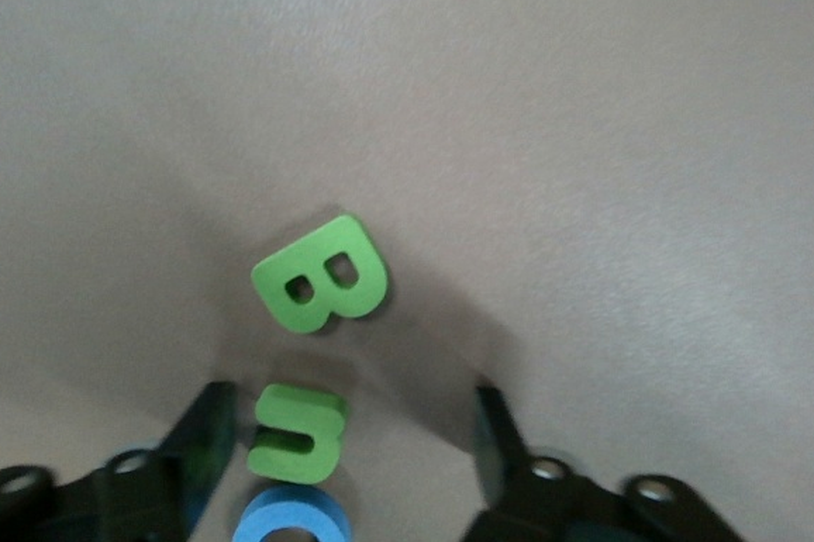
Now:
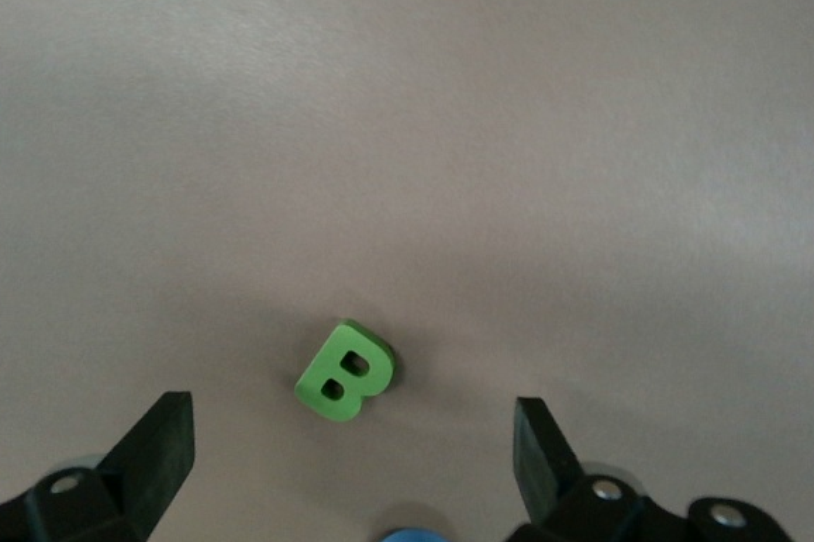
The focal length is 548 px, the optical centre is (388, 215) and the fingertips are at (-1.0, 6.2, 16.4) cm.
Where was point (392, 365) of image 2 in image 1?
[385, 290]
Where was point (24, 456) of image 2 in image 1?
out of view
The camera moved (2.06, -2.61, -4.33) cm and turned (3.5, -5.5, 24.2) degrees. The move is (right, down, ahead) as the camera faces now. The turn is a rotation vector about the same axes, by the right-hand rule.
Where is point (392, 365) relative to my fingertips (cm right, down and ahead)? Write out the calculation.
Same point in image 1: (385, 290)
Lens distortion: small
Without the rotation = (385, 290) rotated by (-3.5, 5.5, -24.2) degrees = (475, 308)
Disparity in x = 475 - 392 = 83 px
Pixels from centre = 475 - 388 = 87 px
Depth = (focal length * move right - pixels from centre * move ahead) / disparity = (548 * 2.06 - 87 * (-4.33)) / 83 = (1128.88 - (-376.71)) / 83 = 1505.59 / 83 = 18.1 cm
Right of the camera = (x - centre x) * depth / focal length = (392 - 388) * 18.1 / 548 = 0.1 cm
Down from the camera = (y - centre y) * depth / focal length = (365 - 215) * 18.1 / 548 = 5.0 cm
From the fingertips = (right, down, depth) - fingertips = (0.1, 5.0, 18.1) - (-1.0, 6.2, 16.4) = (1.1, -1.2, 1.7) cm
Between the fingers? no
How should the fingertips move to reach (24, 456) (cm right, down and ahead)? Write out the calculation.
Same point in image 1: out of view, so can't triangulate
Depth ~ 20.1 cm
Right of the camera ~ -13.5 cm
Down from the camera ~ 9.0 cm
From the fingertips = (right, down, depth) - fingertips = (-13.5, 9.0, 20.1) - (-1.0, 6.2, 16.4) = (-12.5, 2.8, 3.7) cm
Between the fingers? no
